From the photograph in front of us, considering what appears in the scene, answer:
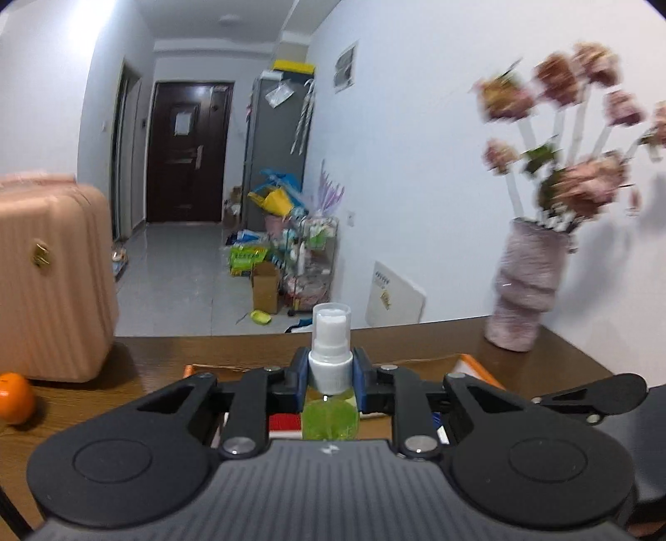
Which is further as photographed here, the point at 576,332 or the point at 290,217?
the point at 290,217

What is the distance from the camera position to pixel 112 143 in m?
2.294

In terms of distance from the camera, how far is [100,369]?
0.313 metres

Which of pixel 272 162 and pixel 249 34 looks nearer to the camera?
pixel 272 162

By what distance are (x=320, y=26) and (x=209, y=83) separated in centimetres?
189.6

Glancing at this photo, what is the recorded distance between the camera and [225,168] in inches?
155.90

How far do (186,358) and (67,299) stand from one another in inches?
7.39

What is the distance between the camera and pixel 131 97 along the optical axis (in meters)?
2.614

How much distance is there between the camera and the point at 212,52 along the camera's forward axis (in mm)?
3137

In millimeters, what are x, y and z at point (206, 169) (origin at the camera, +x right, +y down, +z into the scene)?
(-1734, -1497, 3876)

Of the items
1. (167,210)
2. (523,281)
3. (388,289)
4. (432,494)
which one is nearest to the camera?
(432,494)

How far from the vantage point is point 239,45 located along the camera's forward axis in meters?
3.115

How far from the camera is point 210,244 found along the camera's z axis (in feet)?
10.751

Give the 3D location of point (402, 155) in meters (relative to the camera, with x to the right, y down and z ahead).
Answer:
(0.308, -0.533, 1.254)

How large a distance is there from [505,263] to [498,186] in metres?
0.417

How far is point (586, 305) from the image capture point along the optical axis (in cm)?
51.2

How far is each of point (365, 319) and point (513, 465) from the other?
1531mm

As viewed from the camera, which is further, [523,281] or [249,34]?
[249,34]

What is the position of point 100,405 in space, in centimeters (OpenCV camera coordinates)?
(-26.5, 14.6, 26.1)

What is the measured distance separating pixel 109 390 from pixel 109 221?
21.4cm

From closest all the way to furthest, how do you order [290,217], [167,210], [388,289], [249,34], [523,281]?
1. [523,281]
2. [388,289]
3. [290,217]
4. [249,34]
5. [167,210]

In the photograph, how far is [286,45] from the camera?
2657mm

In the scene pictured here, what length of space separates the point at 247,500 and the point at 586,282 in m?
0.745
